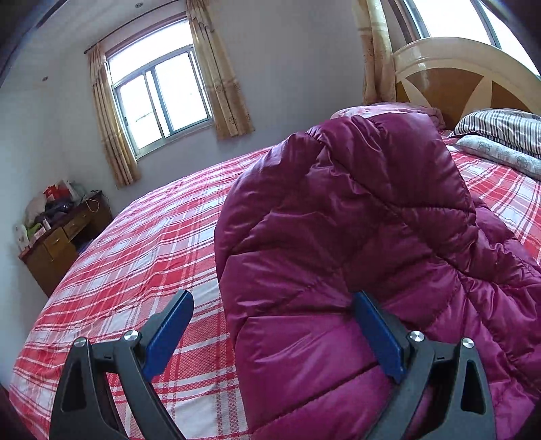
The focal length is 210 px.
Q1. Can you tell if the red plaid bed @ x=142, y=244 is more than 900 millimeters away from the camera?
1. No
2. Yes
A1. 1

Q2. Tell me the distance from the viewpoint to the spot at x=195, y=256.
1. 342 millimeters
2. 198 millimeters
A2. 1

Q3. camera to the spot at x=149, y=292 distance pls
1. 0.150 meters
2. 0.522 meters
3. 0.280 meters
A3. 3

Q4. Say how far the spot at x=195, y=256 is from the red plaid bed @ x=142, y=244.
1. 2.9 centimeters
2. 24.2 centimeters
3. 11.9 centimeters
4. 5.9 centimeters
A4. 2

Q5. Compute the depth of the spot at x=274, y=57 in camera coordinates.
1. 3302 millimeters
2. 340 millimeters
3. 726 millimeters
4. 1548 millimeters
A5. 4

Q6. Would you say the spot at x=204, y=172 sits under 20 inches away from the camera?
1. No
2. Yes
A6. 1

